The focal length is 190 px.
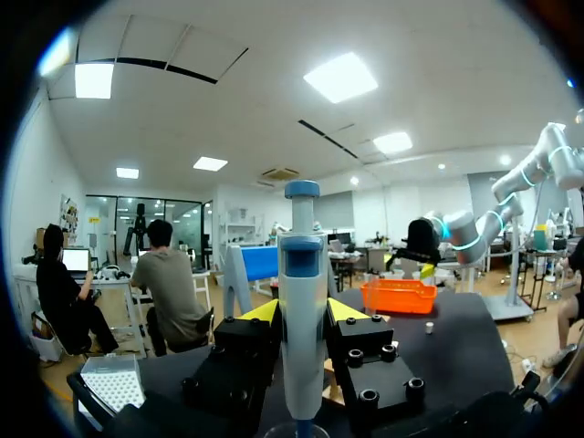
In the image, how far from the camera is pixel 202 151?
296.4 centimetres

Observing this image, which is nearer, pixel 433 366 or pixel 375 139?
pixel 433 366

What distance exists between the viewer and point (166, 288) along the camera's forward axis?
944 millimetres

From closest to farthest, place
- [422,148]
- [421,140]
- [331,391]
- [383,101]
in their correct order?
[331,391] → [383,101] → [421,140] → [422,148]

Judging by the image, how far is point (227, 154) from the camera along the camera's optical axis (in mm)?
3227

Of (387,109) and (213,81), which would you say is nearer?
(213,81)

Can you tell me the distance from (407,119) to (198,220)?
5.979 metres

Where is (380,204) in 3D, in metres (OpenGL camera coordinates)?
(2.339, 0.695, -5.408)

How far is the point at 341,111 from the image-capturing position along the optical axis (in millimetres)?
2160

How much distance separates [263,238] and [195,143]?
3.383 meters

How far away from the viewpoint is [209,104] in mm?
1773

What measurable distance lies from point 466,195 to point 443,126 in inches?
108.77

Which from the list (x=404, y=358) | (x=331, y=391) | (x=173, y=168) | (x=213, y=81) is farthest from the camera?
(x=173, y=168)

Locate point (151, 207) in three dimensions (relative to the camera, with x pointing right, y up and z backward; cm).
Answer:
(-432.0, 60.0, -437.5)

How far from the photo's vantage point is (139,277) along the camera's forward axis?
2.980 ft

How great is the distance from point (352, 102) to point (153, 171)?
4.195 meters

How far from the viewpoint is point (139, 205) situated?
2.247 meters

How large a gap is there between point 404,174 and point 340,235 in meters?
2.714

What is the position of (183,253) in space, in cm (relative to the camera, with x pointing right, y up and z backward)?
(-82.4, -17.5, -117.9)

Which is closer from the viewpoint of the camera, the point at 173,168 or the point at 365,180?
the point at 173,168

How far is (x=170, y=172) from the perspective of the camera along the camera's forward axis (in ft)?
11.684

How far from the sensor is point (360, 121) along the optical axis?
7.796ft

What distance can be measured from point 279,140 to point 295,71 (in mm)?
1516
